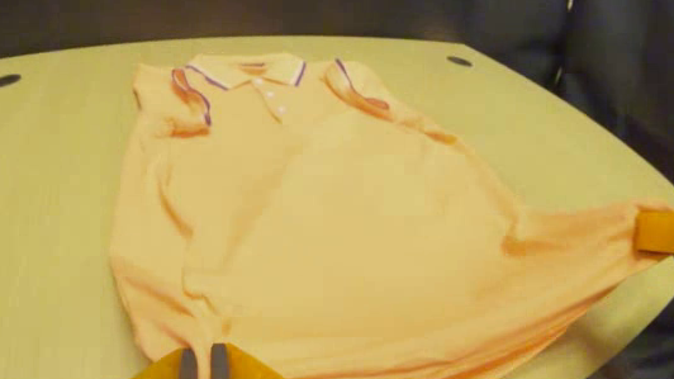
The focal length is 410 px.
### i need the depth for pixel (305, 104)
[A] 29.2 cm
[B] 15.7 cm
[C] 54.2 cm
[C]

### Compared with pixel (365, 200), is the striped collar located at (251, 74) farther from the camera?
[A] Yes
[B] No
[A]

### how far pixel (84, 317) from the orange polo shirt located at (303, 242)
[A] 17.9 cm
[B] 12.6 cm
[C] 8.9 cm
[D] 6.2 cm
[A]

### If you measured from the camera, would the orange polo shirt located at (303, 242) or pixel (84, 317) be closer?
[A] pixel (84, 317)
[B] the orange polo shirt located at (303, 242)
[A]

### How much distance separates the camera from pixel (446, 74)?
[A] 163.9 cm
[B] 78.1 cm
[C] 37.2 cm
[B]

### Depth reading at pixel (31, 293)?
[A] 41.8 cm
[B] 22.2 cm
[B]

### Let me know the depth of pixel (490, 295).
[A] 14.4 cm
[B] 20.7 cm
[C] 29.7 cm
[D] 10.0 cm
[C]

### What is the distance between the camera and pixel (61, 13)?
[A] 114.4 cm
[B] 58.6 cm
[B]

